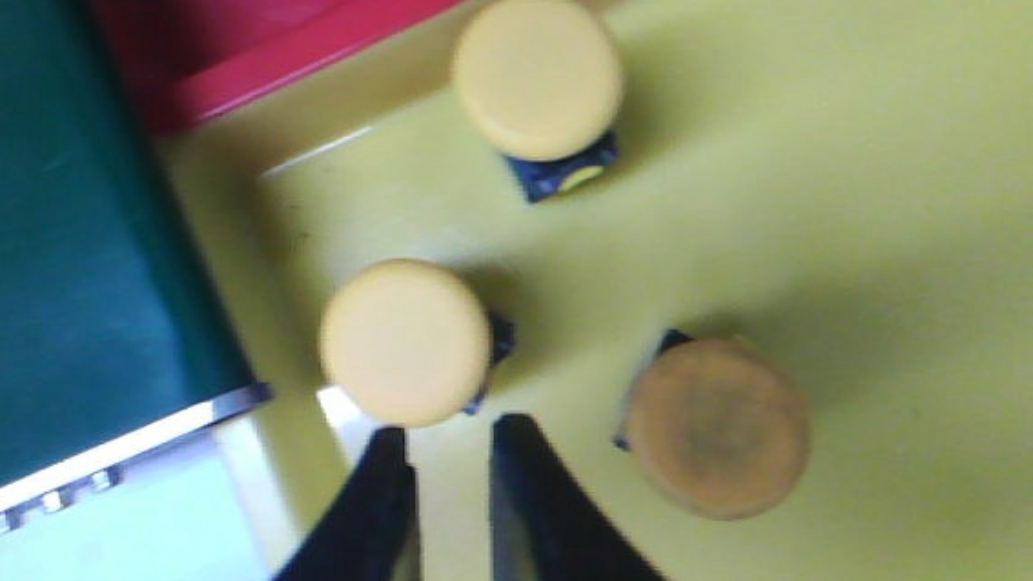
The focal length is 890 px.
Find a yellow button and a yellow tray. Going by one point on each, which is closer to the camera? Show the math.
Yellow button: at (536, 75), depth ≈ 20.3 cm
Yellow tray: at (817, 195), depth ≈ 26.5 cm
Depths: 20.3 < 26.5
Closer: yellow button
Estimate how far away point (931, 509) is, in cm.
25.2
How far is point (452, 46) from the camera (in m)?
0.268
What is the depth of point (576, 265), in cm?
27.3
